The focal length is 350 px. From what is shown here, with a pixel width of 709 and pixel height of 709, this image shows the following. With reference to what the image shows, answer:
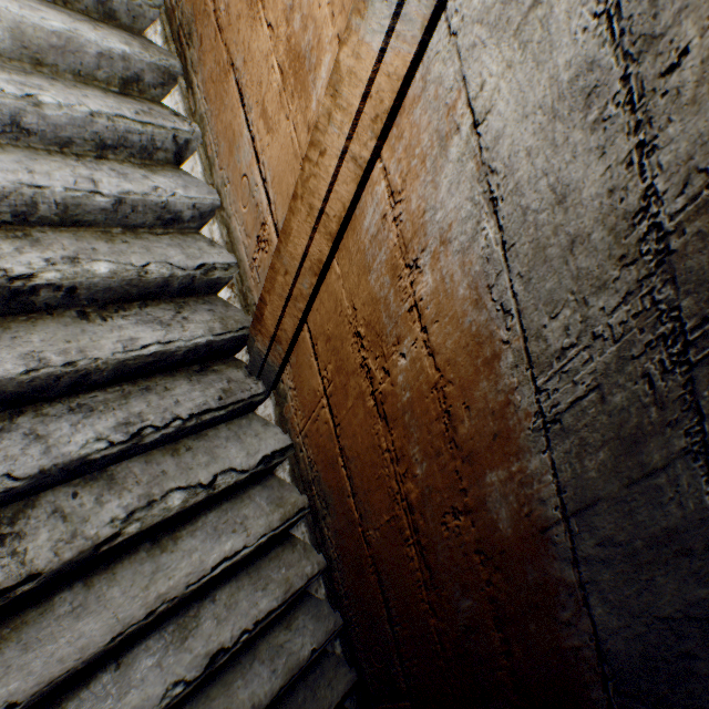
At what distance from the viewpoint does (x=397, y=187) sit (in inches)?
39.7

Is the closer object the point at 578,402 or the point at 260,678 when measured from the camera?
the point at 578,402

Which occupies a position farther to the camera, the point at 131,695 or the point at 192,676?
the point at 192,676

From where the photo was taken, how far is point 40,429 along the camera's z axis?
3.81ft

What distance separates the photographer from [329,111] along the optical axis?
3.49 ft

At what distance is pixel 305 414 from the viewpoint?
5.16 ft

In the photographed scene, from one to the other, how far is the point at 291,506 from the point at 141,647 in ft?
2.28

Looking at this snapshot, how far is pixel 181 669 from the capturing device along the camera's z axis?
127 cm

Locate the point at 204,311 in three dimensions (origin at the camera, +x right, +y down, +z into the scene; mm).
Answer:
(-674, -192, 1592)

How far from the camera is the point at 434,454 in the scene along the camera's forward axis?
1.13 metres

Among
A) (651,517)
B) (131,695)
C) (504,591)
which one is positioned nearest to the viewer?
(651,517)

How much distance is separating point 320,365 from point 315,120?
849 mm

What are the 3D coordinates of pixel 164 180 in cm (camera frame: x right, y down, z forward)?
(-82, -75, 153)

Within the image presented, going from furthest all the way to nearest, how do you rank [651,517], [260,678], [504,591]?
[260,678] > [504,591] > [651,517]

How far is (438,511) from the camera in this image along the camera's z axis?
117 centimetres

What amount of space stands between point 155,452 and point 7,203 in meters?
0.98

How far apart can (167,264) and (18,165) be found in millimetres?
522

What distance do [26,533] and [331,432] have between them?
1.01 metres

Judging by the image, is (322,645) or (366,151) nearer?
(366,151)

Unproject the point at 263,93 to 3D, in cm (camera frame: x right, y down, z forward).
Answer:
(-33, -96, 130)

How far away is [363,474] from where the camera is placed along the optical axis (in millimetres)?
1389

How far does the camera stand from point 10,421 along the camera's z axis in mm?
1143

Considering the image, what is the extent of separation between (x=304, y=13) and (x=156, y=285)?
1073mm
